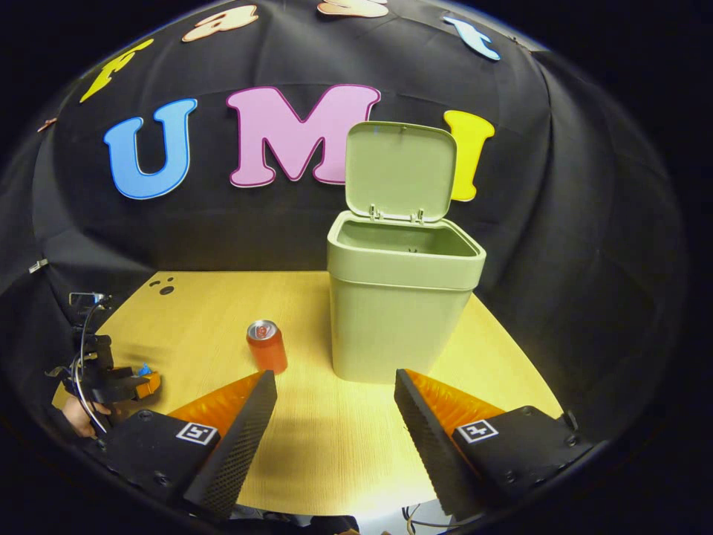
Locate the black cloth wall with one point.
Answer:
(570, 223)

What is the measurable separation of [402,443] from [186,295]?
0.699 m

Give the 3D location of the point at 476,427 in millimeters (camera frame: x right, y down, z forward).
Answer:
(51, 71, 66)

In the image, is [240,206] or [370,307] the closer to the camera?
[370,307]

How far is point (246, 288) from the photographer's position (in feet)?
2.103

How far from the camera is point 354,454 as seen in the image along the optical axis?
252mm

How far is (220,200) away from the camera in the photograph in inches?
20.73

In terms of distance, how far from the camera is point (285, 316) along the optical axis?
1.795 feet

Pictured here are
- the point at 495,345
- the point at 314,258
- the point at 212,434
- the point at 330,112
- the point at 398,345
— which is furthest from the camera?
the point at 314,258

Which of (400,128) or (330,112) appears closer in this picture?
(400,128)

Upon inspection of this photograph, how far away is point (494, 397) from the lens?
0.347m

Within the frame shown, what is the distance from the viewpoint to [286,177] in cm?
52.3

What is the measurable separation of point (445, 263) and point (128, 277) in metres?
0.983

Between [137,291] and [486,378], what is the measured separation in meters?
1.050

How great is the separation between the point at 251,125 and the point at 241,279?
1.672 feet

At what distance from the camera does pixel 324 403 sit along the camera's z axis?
342 millimetres

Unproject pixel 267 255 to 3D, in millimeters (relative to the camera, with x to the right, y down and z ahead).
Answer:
(-264, -40, 680)

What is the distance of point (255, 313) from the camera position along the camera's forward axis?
54.7cm
